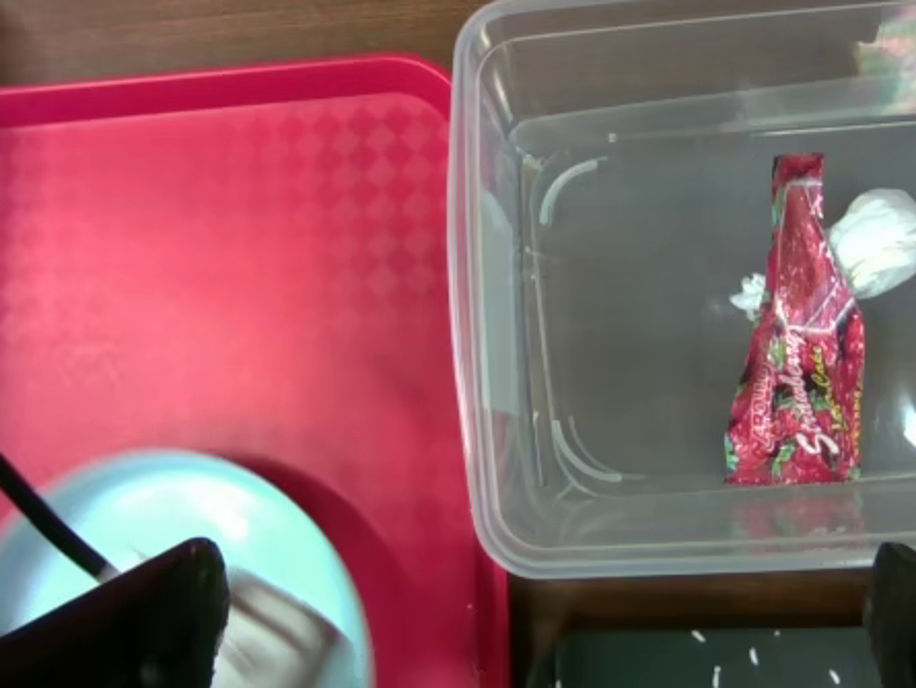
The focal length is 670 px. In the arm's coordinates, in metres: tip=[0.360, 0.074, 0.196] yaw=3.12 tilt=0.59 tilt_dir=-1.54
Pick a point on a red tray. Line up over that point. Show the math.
Red tray: pixel (169, 233)
Going straight down, the gripper lands at: (562, 479)
Error right in the image ≈ -0.192 m
Error up in the image ≈ 0.114 m
Image right, in the arm's axes = (cos(yaw), sin(yaw)) = (cos(3.12), sin(3.12)) = (-1.000, 0.022)
Image up, in the arm's axes = (-sin(yaw), cos(yaw)) = (-0.022, -1.000)
Move = error right × image right + error up × image up = -0.192 × (-1.000, 0.022) + 0.114 × (-0.022, -1.000) = (0.189, -0.118) m
Target = tip + move = (0.360, 0.074) + (0.189, -0.118) = (0.549, -0.044) m
Distance to move = √(0.189² + (-0.118)²) = 0.223 m
Lined up already (within 0.02 m)? 0.223 ≥ 0.02, so no
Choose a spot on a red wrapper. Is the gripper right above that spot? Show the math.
Red wrapper: pixel (795, 415)
Going straight down, the gripper lands at: (562, 479)
Error right in the image ≈ 0.094 m
Error up in the image ≈ 0.028 m
Image right, in the arm's axes = (cos(yaw), sin(yaw)) = (cos(3.12), sin(3.12)) = (-1.000, 0.022)
Image up, in the arm's axes = (-sin(yaw), cos(yaw)) = (-0.022, -1.000)
Move = error right × image right + error up × image up = 0.094 × (-1.000, 0.022) + 0.028 × (-0.022, -1.000) = (-0.095, -0.026) m
Target = tip + move = (0.360, 0.074) + (-0.095, -0.026) = (0.265, 0.048) m
Distance to move = √((-0.095)² + (-0.026)²) = 0.098 m
Lined up (within 0.02 m)? 0.098 ≥ 0.02, so no
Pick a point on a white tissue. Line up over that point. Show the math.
White tissue: pixel (884, 235)
Going straight down, the gripper lands at: (562, 479)
Error right in the image ≈ 0.130 m
Error up in the image ≈ 0.099 m
Image right, in the arm's axes = (cos(yaw), sin(yaw)) = (cos(3.12), sin(3.12)) = (-1.000, 0.022)
Image up, in the arm's axes = (-sin(yaw), cos(yaw)) = (-0.022, -1.000)
Move = error right × image right + error up × image up = 0.130 × (-1.000, 0.022) + 0.099 × (-0.022, -1.000) = (-0.132, -0.096) m
Target = tip + move = (0.360, 0.074) + (-0.132, -0.096) = (0.228, -0.022) m
Distance to move = √((-0.132)² + (-0.096)²) = 0.163 m
Lined up already (within 0.02 m)? 0.163 ≥ 0.02, so no
